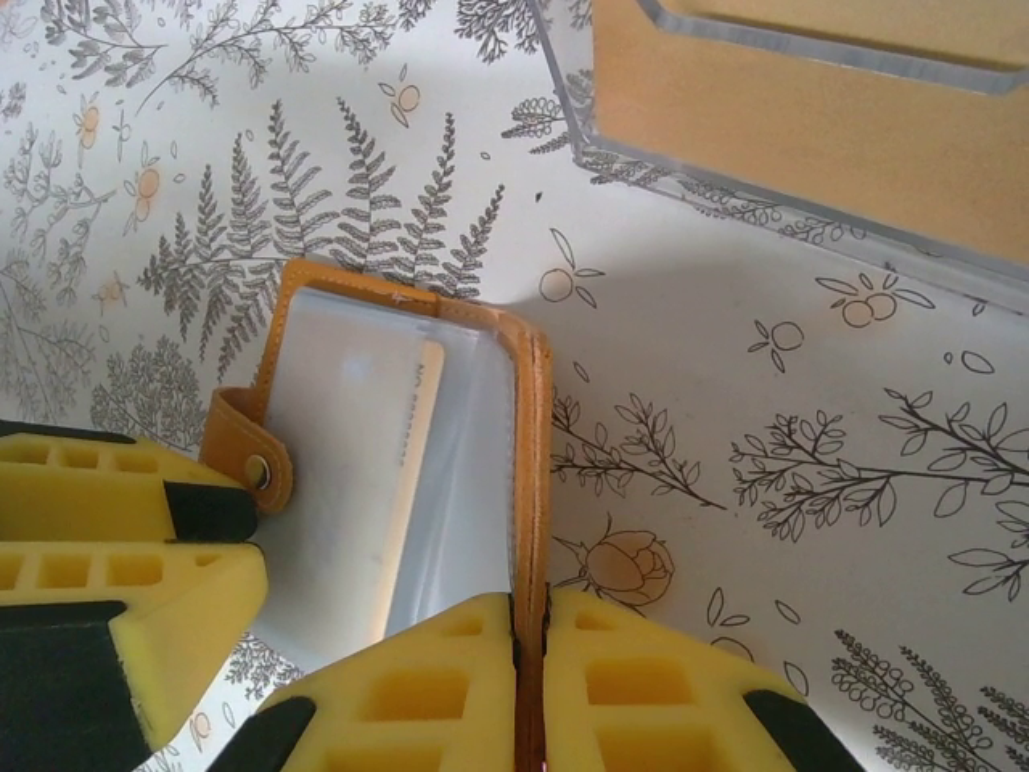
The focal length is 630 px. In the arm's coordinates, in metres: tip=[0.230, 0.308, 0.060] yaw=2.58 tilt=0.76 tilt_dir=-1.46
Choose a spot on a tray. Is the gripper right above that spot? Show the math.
Tray: pixel (676, 177)
Where the gripper would land: (636, 575)
Offset right in the picture ≈ 0.013 m
Offset up in the picture ≈ 0.084 m
Picture right, in the arm's axes = (cos(yaw), sin(yaw)) = (cos(2.58), sin(2.58)) = (-0.846, 0.533)
Picture up, in the arm's axes = (-sin(yaw), cos(yaw)) = (-0.533, -0.846)
Move = offset right · picture right + offset up · picture up = 0.013 · (-0.846, 0.533) + 0.084 · (-0.533, -0.846) = (-0.056, -0.064) m
Goal = tip + move = (0.230, 0.308) + (-0.056, -0.064) = (0.174, 0.244) m
Length of the move = √((-0.056)² + (-0.064)²) = 0.085 m
Lined up (within 0.02 m)? 0.085 ≥ 0.02, so no
